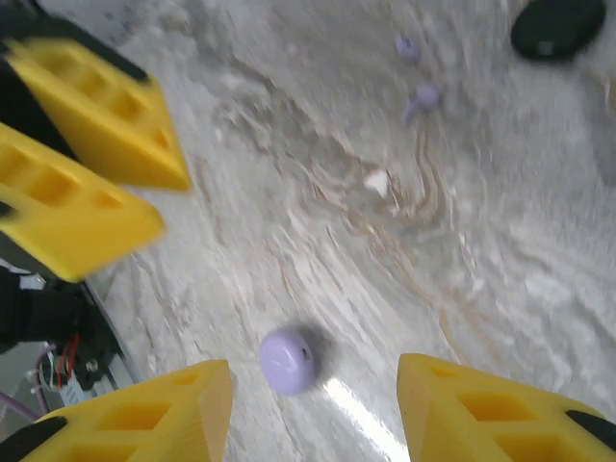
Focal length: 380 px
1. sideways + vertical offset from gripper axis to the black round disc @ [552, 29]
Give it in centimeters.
right: 14.8 centimetres, then up: 8.7 centimetres
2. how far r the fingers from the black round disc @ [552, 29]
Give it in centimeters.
about 25.4 centimetres
